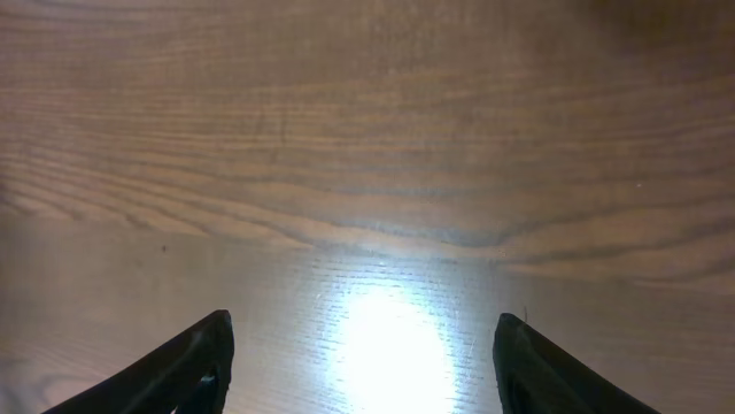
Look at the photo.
how far away is the spot at (481,392) from the camera in this shot
26.7 cm
Depth estimate for the spot at (488,175), please.
24.8 cm
camera to the spot at (121,47) distance pls
34.4 cm
What's the depth of the spot at (662,148) in this frame?
21.4 cm
Looking at this photo, is the spot at (35,51) or the spot at (276,73) farther from where the picture was taken?
The spot at (35,51)
i need the depth for the spot at (145,177)
35.3 cm
